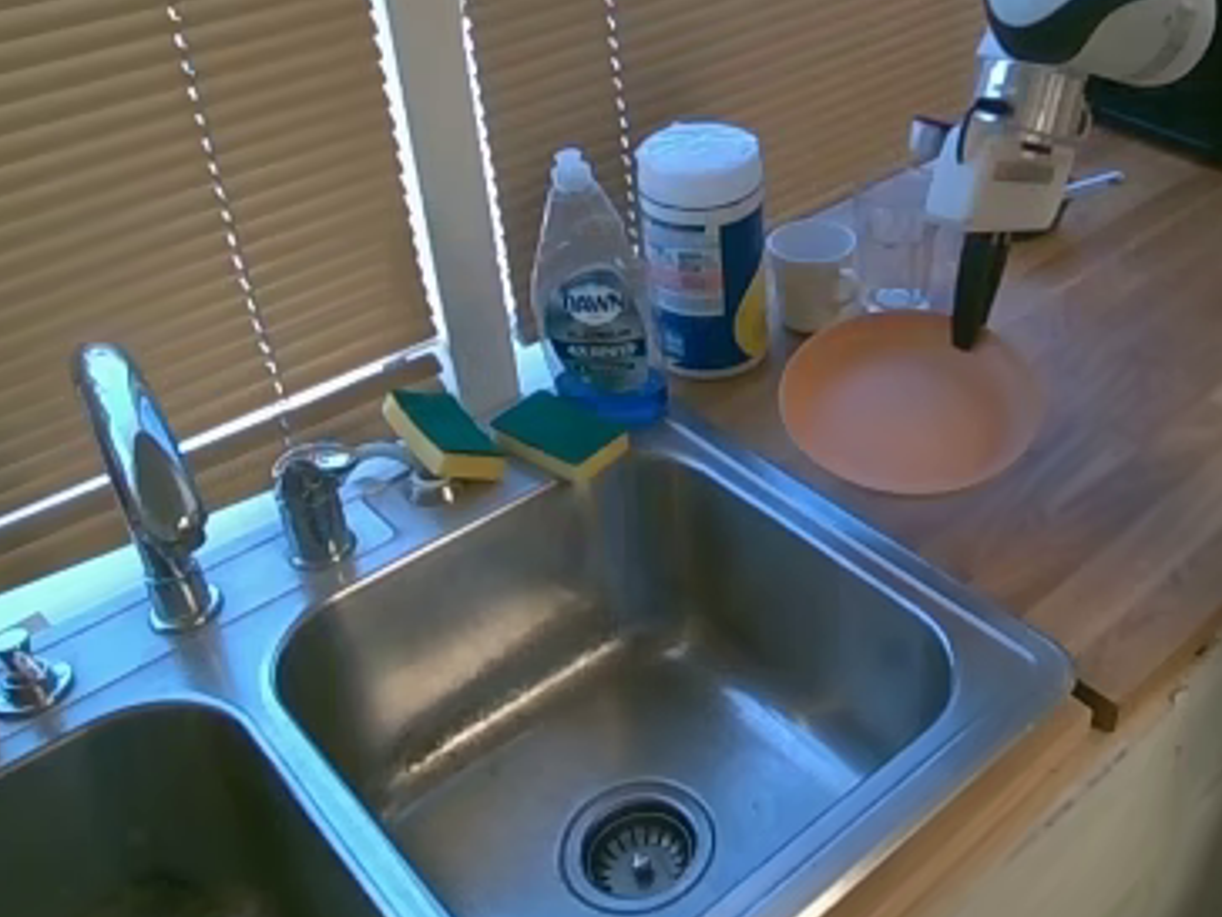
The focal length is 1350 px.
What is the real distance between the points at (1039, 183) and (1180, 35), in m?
0.187
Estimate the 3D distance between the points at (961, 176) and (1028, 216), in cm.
12.9
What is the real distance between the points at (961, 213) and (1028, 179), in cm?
11.2
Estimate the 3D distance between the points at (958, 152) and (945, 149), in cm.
1.4
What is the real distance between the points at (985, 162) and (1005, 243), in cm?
11.6
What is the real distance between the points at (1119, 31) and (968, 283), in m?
0.247
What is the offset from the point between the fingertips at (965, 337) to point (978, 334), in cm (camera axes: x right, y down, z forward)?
1.0, -0.3, -0.8
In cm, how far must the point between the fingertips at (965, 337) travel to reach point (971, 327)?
1.6
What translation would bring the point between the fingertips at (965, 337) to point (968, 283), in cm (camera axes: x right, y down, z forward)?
0.0, -4.2, -2.1
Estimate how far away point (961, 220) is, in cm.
95.9
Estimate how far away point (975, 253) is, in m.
1.038
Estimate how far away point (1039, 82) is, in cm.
98.8
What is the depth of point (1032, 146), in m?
1.012
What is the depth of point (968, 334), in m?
1.058
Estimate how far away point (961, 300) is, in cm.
105.4
